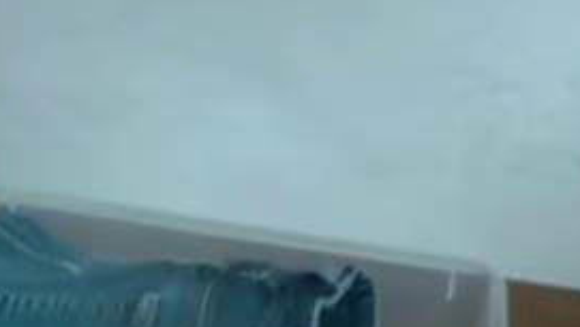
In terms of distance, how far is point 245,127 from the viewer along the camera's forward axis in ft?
2.28

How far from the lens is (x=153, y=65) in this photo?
69.4 cm

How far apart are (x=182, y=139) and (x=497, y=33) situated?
327 mm

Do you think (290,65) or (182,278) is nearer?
(182,278)

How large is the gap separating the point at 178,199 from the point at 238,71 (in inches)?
6.42

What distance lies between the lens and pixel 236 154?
0.71m

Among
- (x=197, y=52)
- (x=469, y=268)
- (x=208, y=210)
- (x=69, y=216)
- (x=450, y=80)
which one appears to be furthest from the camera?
(x=208, y=210)

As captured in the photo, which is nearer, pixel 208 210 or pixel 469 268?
pixel 469 268

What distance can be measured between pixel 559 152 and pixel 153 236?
372 millimetres

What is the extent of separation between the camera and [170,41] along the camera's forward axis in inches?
26.75

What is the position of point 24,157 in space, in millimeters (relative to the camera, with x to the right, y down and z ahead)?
(-296, -8, 777)

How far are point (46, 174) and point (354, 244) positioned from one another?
17.66 inches

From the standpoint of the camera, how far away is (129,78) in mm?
707

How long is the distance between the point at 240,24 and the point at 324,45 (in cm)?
8.3

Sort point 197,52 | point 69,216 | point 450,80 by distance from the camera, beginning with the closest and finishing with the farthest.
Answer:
1. point 69,216
2. point 450,80
3. point 197,52

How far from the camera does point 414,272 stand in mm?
451

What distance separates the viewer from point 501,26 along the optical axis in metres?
0.60

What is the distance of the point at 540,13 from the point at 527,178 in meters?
0.15

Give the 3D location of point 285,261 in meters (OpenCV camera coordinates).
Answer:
(-0.003, 0.065, 0.472)

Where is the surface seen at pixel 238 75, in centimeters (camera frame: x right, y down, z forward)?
(-5.0, -8.6, 67.6)

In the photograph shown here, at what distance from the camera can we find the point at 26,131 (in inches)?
29.99

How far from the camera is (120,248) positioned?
50.4cm

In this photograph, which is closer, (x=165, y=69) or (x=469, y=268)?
(x=469, y=268)
